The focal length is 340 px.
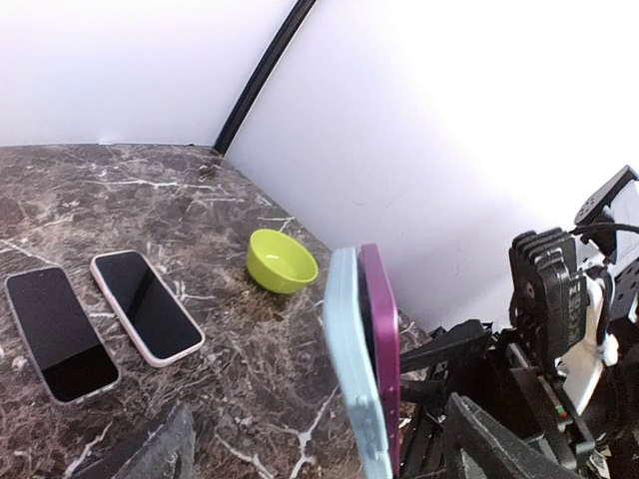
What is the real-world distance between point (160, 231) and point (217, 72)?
447 mm

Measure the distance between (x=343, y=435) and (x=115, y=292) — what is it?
0.301 m

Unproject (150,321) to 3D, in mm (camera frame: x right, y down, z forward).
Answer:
(-168, 84, 324)

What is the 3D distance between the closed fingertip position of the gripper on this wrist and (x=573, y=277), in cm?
10.6

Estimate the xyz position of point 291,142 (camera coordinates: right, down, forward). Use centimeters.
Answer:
(-5.0, -24.4, 82.4)

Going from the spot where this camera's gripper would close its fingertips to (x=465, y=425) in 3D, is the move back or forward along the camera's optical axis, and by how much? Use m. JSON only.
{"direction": "back", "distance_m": 0.018}

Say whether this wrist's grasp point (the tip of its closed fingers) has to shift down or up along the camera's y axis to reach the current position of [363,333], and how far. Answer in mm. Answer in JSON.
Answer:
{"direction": "up", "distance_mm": 24}

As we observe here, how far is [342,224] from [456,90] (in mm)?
397

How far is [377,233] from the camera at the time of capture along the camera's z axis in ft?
2.492

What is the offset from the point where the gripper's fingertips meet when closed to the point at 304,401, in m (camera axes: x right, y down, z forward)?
(-0.011, 0.132, 0.275)

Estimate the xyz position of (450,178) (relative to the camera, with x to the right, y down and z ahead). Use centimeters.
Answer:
(29.0, -13.1, 66.6)

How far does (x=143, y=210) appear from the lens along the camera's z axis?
1.573 feet

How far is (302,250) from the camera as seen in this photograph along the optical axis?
55.0 centimetres

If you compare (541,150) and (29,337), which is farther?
(541,150)

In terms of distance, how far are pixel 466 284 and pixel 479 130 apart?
1.075ft

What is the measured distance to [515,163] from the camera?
0.596m

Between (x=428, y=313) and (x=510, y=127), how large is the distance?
443mm

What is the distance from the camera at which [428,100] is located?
2.151ft

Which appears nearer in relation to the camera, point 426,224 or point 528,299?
point 528,299

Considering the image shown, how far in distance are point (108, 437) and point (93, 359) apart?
0.237 ft

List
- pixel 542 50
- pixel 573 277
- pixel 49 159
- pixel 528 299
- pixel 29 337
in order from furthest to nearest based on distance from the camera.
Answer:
pixel 542 50, pixel 49 159, pixel 29 337, pixel 528 299, pixel 573 277

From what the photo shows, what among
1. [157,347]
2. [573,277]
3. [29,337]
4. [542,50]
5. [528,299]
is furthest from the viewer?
[542,50]

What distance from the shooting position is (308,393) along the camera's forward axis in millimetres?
381

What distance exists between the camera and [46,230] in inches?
13.09

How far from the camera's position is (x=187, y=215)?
1.754 ft

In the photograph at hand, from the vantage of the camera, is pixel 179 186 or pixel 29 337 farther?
pixel 179 186

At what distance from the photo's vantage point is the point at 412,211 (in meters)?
0.716
